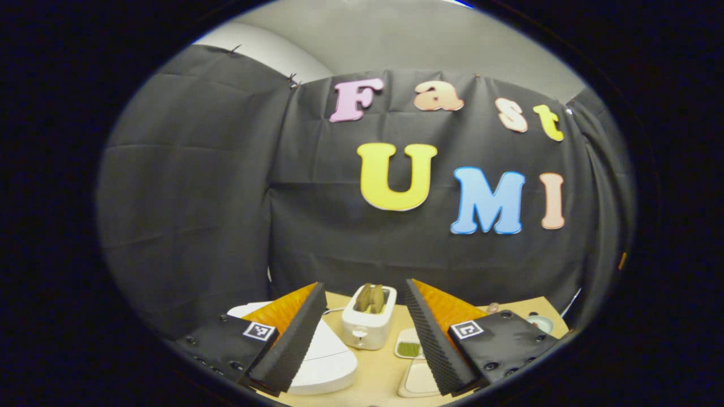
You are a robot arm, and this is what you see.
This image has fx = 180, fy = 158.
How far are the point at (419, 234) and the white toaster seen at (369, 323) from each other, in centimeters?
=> Around 46.1 centimeters, point to point.
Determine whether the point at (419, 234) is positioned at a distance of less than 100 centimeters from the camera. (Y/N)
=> Y
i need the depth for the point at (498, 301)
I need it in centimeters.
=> That's 60.2 centimeters.
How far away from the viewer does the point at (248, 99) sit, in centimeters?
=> Close to 64.9 centimeters.
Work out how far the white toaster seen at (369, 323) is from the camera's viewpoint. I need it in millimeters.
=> The camera is 388 millimeters from the white toaster seen at (369, 323).
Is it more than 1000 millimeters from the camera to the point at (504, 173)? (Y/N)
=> N
